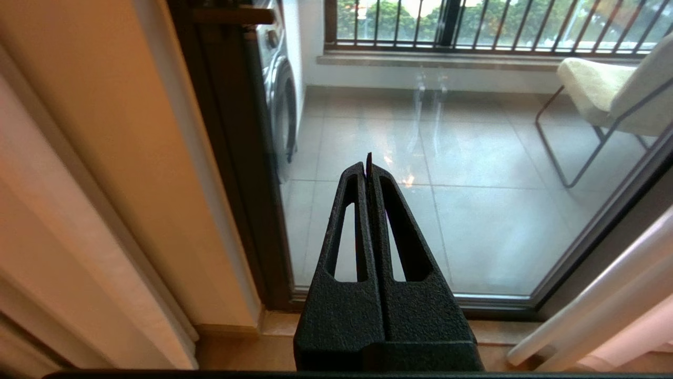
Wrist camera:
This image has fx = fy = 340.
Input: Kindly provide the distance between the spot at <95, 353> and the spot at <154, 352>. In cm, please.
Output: Approx. 15.6 cm
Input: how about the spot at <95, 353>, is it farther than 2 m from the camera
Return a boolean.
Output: False
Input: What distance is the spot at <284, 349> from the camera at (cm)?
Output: Approx. 114.1 cm
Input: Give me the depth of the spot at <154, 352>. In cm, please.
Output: Approx. 99.1 cm
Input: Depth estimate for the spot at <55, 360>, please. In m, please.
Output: Approx. 0.901 m
